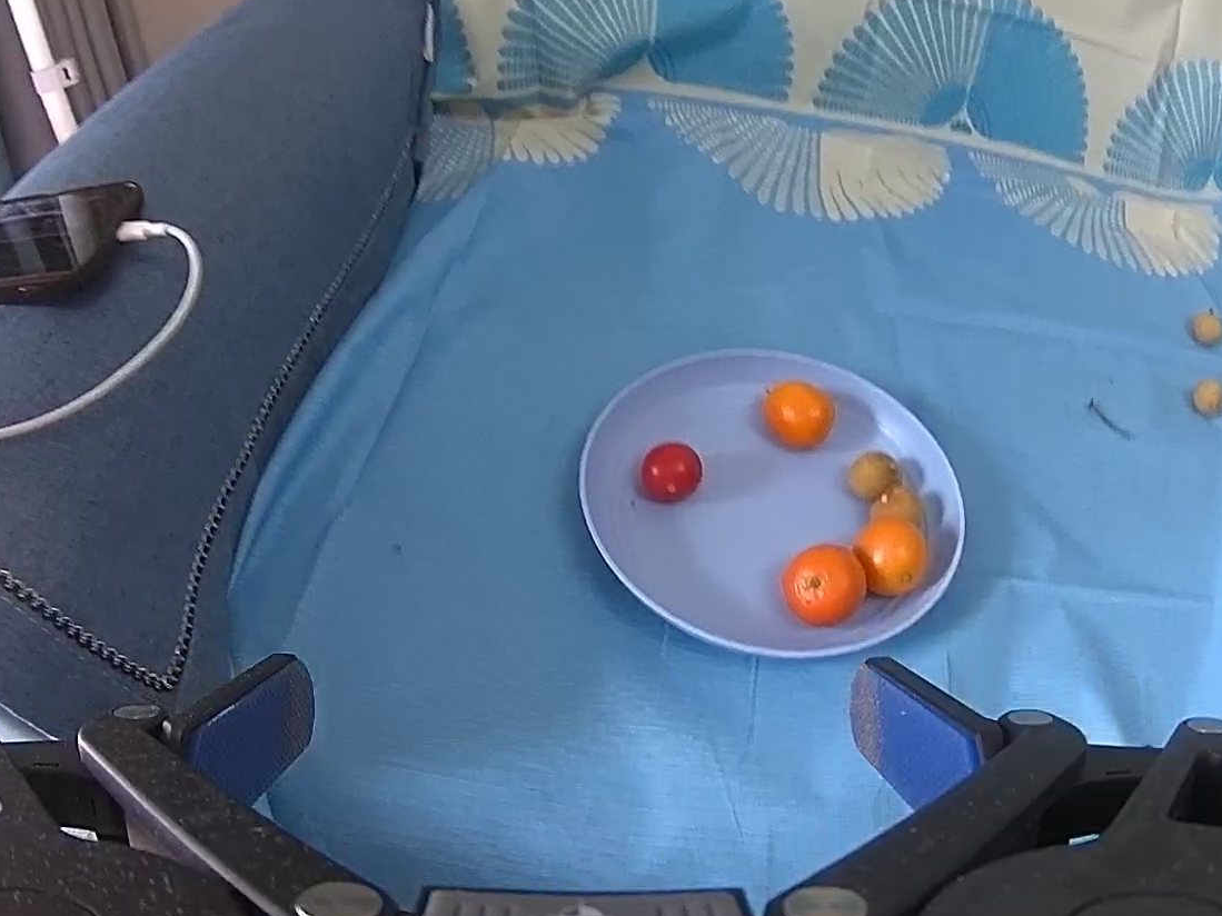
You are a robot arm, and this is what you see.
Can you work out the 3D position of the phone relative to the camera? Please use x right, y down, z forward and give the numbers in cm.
(-25.5, -9.6, 29.4)

